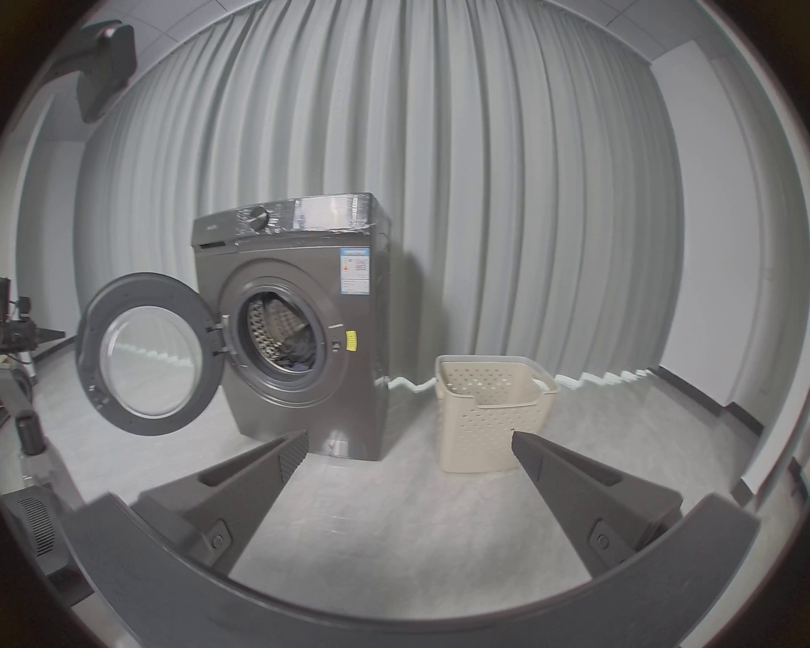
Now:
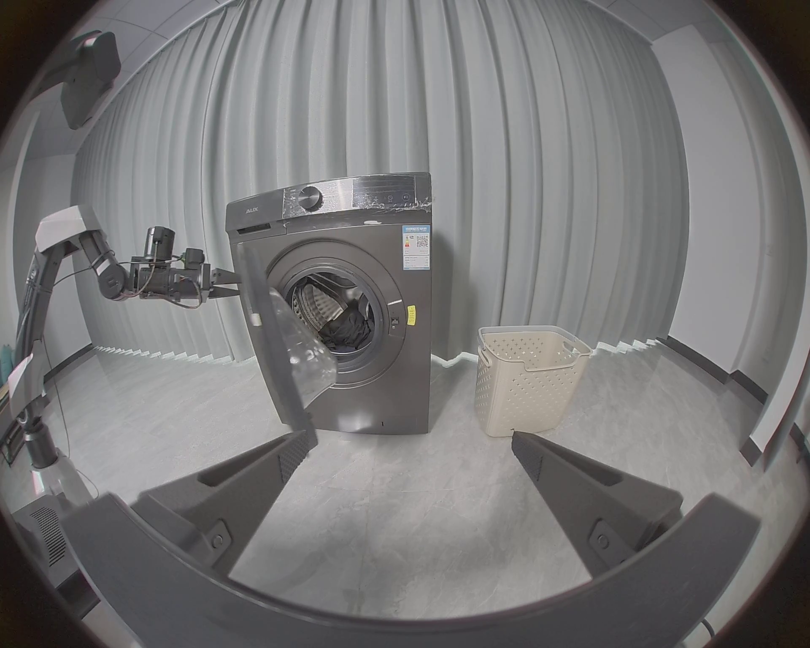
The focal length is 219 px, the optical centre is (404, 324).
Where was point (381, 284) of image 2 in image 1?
[322, 307]
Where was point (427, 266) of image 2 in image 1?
[366, 290]
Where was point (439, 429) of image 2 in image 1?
[392, 457]
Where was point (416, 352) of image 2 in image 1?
[358, 378]
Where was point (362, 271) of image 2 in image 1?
[304, 293]
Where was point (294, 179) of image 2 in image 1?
[272, 193]
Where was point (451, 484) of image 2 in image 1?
[390, 517]
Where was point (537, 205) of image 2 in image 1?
[516, 227]
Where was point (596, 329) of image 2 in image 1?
[581, 359]
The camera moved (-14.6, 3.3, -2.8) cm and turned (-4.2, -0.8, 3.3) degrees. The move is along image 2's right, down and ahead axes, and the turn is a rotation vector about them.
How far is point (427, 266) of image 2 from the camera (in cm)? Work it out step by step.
Match in image 1: (366, 290)
Lens distortion: small
With the camera's turn undone = (366, 290) rotated by (4.2, 0.8, -3.3) degrees = (366, 276)
Parallax in x = 366 - 427 = -61 px
Pixels from centre = 366 - 404 = -38 px
Depth = (focal length × move right - pixels from centre × move ahead) / parallax = (219 × (-14.6) - (-38) × (-2.8)) / (-61) = (-3197.4 - 106.4) / (-61) = -3303.8 / (-61) = 54.2 cm
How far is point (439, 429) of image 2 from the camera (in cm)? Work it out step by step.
Match in image 1: (392, 457)
Lens distortion: too large to triangulate
Depth by eye ≈ 80.6 cm
